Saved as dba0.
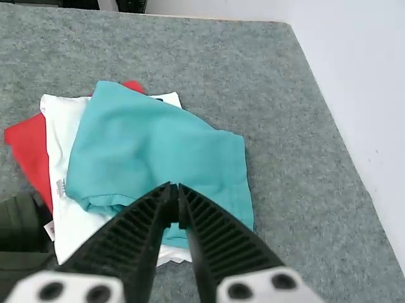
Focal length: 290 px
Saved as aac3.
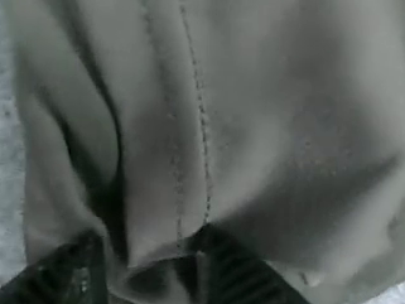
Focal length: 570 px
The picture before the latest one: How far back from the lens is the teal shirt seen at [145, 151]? Looks like 253 mm.
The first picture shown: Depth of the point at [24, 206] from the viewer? About 241 mm from the camera.
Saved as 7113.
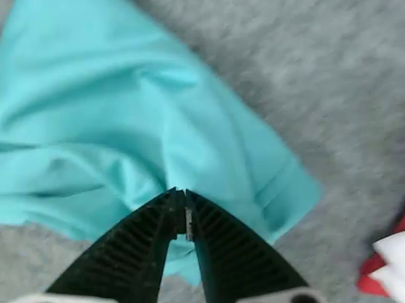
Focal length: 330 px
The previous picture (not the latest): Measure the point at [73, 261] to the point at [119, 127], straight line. I get 30 mm.
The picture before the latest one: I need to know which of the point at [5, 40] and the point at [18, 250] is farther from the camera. Looks like the point at [18, 250].
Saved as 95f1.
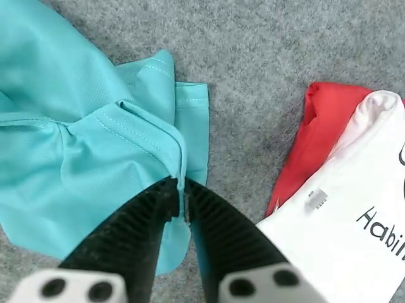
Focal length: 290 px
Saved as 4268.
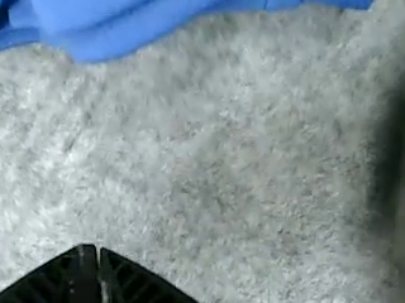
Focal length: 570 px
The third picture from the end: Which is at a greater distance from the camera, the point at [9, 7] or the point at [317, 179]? That's the point at [317, 179].
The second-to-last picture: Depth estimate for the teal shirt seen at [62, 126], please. Looks like 179 mm.
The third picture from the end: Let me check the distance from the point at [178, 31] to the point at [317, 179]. Around 115 mm, point to point.
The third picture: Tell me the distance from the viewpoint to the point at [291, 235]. Around 213 mm.
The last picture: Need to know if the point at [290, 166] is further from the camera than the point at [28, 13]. Yes.
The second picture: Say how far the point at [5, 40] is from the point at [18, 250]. 55 mm or so.
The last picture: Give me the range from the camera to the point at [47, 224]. Roughly 153 mm from the viewpoint.
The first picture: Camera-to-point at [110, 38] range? Approximately 337 mm.
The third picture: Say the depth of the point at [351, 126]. I'd say 178 mm.
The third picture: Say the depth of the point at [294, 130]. Its depth is about 181 mm.
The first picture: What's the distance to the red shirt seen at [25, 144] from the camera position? Roughly 238 mm from the viewpoint.
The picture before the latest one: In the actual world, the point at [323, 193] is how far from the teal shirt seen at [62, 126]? About 176 mm apart.
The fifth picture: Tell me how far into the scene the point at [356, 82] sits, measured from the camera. It's roughly 151 mm from the lens.
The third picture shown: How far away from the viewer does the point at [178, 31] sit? Estimated at 161 mm.
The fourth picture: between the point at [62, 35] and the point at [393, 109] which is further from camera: My answer is the point at [393, 109].
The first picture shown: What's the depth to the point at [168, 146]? Close to 264 mm.
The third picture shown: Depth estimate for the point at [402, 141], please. I'd say 180 mm.
